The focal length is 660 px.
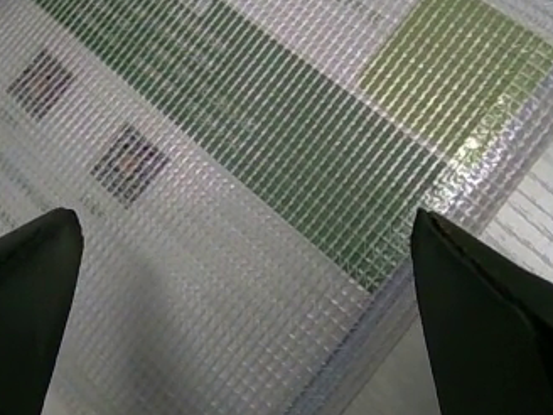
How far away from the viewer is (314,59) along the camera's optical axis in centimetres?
18.5

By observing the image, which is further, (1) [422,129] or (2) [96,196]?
(2) [96,196]

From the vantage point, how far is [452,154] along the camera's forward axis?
0.169 meters

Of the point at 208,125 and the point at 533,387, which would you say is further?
the point at 208,125

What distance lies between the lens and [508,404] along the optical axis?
0.096 meters

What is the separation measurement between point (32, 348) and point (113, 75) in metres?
0.106

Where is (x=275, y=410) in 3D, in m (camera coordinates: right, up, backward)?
(0.000, -0.052, -0.174)

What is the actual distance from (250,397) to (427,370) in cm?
4.6

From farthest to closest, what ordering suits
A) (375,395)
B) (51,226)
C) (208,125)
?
1. (208,125)
2. (375,395)
3. (51,226)

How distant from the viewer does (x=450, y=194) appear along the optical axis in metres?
0.168

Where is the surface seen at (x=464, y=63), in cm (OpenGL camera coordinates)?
(5.0, 3.8, -17.1)

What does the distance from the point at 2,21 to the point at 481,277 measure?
18.8 cm

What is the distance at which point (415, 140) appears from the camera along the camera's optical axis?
17.3 cm

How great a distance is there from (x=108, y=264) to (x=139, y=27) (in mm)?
74

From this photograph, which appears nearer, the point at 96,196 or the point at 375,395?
the point at 375,395

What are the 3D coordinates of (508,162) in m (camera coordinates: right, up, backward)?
(0.058, 0.011, -0.165)

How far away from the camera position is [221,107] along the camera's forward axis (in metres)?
0.192

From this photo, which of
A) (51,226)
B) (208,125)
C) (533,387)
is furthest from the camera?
(208,125)

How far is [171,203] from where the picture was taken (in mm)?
192

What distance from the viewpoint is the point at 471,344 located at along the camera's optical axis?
0.373ft

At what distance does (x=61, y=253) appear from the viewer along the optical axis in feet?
0.452

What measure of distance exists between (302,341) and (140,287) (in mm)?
50

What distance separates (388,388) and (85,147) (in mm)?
114
